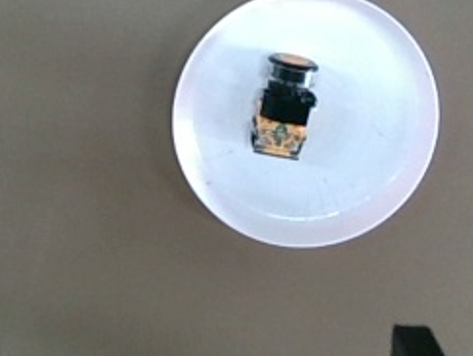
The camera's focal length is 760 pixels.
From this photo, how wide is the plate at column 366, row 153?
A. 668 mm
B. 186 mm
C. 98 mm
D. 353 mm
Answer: B
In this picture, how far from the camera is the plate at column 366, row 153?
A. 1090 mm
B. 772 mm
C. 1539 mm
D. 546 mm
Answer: D
